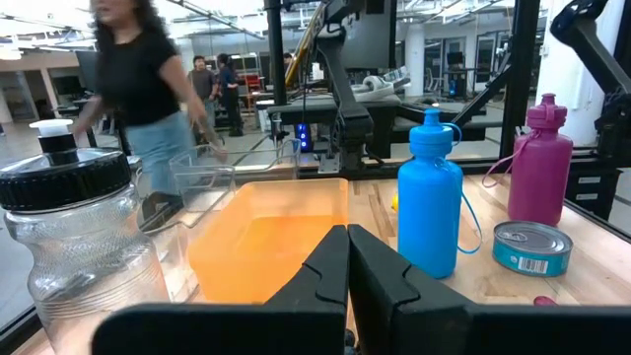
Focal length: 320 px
point x=20, y=102 observed depth (centimetres): 417.7
point x=432, y=140 depth (centimetres): 34.6
point x=294, y=162 vs point x=202, y=25 farther: point x=202, y=25
